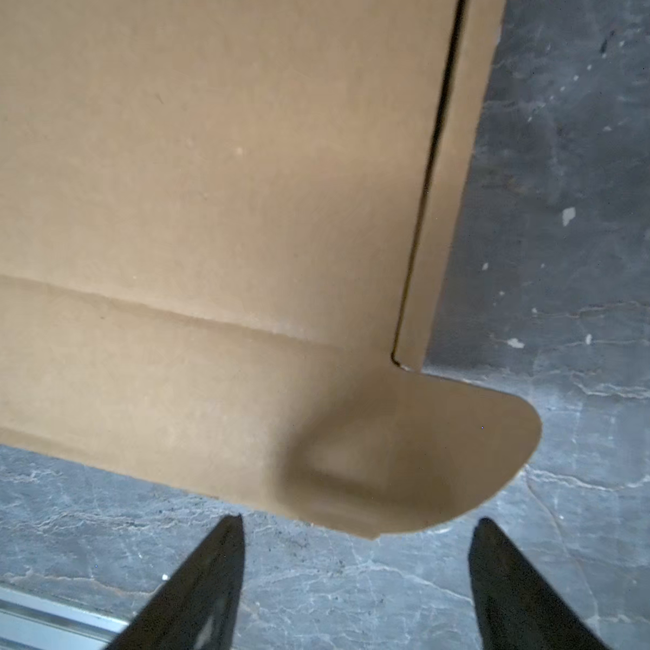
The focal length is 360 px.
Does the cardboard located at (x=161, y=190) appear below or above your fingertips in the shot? Above
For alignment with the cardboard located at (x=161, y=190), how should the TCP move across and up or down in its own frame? Left: 5.1 cm and up: 7.5 cm
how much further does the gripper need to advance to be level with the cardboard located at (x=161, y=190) 3.3 cm
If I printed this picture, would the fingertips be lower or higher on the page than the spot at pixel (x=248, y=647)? Higher
